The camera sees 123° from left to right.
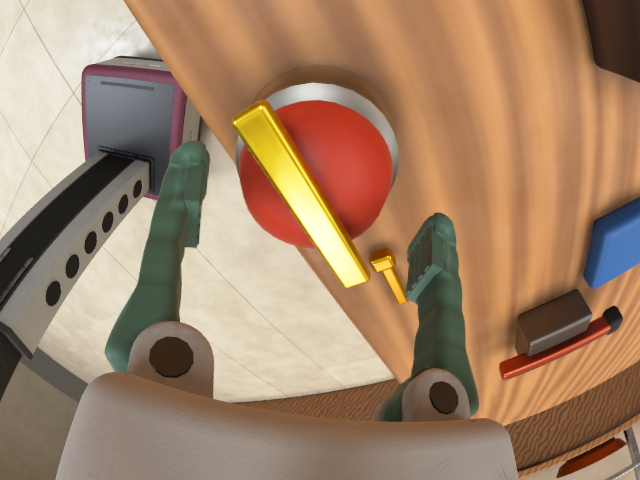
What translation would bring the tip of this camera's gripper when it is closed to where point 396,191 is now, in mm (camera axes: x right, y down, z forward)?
(59, -19, 85)

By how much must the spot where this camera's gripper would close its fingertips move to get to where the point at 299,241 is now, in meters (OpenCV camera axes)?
(-0.009, 0.019, 0.016)

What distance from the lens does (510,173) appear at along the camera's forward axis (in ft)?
0.665

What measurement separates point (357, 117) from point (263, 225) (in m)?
0.069

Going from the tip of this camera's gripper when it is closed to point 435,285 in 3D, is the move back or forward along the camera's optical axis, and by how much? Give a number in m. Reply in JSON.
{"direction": "back", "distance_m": 0.030}

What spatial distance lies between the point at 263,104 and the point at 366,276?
9.3 centimetres

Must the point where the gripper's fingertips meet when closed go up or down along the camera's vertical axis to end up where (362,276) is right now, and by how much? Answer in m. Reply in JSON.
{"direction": "down", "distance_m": 0.036}

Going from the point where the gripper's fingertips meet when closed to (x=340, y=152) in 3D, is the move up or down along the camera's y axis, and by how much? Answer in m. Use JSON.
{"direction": "up", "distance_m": 0.018}

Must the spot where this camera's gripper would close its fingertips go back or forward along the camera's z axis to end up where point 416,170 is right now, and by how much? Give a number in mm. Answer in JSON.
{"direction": "forward", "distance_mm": 73}

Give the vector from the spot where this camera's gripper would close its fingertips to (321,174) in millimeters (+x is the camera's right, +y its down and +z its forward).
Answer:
(2, -9, -15)

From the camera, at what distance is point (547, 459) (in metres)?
1.076

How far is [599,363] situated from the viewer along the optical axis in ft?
1.593

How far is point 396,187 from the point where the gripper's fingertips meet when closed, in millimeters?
104

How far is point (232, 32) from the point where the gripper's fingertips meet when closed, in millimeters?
125

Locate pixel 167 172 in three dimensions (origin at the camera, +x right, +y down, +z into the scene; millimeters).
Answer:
(-57, -25, 100)

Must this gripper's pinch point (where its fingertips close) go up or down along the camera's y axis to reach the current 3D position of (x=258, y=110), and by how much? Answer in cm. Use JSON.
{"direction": "up", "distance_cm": 2.7}

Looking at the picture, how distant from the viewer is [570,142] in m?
0.178

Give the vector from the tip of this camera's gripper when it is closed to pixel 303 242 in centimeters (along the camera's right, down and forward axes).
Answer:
(-0.7, 1.9, 1.6)

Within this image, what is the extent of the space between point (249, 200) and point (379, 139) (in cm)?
6.7

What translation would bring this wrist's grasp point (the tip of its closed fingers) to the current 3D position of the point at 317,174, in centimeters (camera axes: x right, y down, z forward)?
(0.0, -0.9, -1.5)
